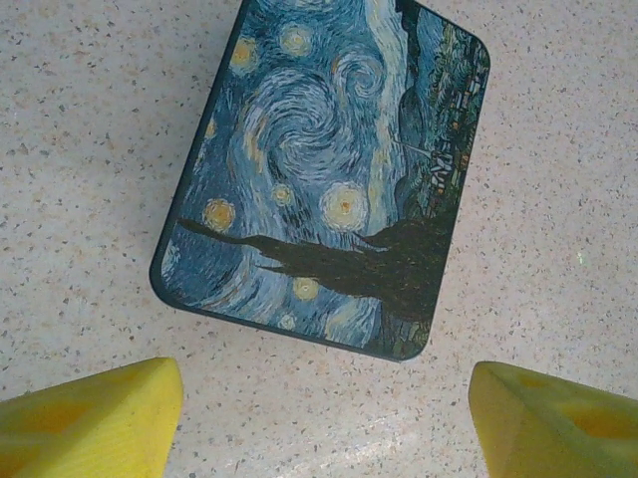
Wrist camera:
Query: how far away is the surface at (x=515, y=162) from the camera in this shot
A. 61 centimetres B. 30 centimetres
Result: B.
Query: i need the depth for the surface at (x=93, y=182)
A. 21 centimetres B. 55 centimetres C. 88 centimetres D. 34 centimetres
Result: A.
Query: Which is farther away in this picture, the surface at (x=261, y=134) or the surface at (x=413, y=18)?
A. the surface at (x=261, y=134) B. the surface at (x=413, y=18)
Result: B.
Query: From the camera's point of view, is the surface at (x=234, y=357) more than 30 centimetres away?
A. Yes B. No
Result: B.
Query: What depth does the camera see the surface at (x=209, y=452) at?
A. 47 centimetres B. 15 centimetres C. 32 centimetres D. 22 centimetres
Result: D.
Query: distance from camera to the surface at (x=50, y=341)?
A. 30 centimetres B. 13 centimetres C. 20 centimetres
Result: C.
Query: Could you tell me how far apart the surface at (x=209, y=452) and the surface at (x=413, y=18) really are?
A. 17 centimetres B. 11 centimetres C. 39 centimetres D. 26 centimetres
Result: D.
